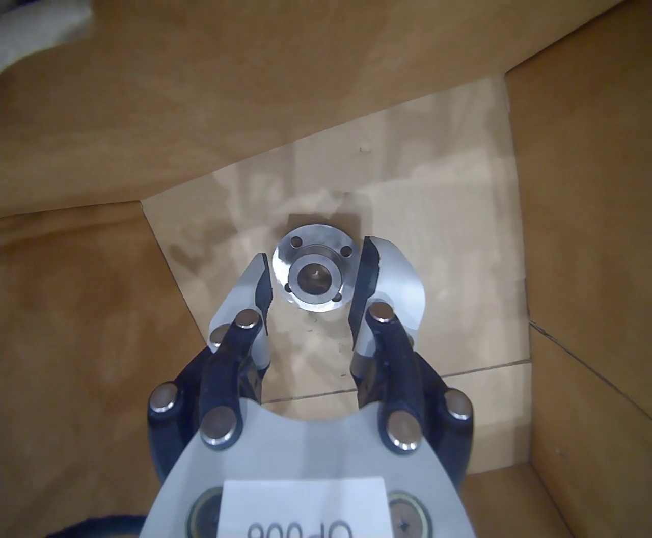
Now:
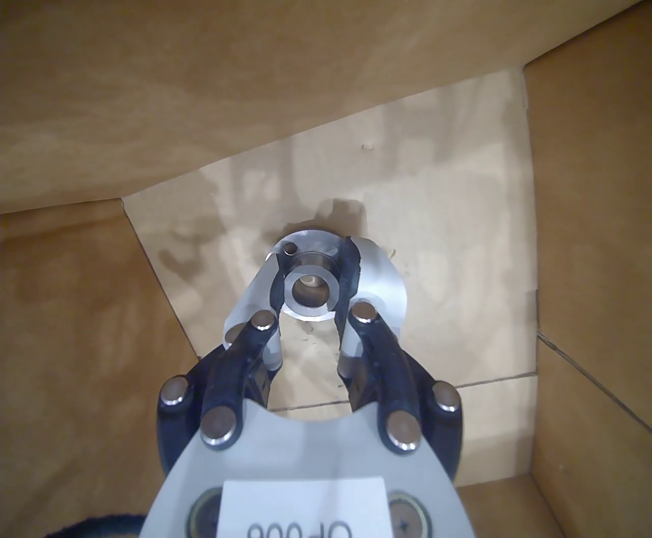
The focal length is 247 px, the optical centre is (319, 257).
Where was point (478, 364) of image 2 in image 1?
[473, 352]
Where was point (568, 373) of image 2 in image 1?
[558, 358]
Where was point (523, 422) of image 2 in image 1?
[520, 410]
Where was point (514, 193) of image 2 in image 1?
[499, 189]
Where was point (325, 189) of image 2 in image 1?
[326, 188]
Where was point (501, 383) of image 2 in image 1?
[496, 371]
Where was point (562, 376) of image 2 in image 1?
[552, 361]
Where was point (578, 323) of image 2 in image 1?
[564, 308]
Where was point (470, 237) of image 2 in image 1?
[461, 231]
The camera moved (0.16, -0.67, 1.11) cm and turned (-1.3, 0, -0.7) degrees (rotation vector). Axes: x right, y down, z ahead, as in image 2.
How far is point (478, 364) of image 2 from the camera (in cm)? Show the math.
In image 1: (473, 352)
Lens distortion: too large to triangulate
Depth by eye ~ 15.0 cm
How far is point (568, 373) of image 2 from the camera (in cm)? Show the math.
In image 1: (558, 358)
Lens distortion: too large to triangulate
Depth by eye ~ 12.5 cm
